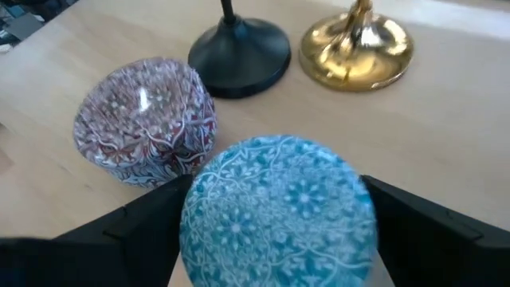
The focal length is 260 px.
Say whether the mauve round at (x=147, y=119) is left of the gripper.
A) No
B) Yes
B)
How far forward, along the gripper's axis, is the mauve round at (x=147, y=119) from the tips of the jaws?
1.0 cm.
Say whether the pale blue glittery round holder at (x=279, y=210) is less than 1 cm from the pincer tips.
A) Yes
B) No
B)
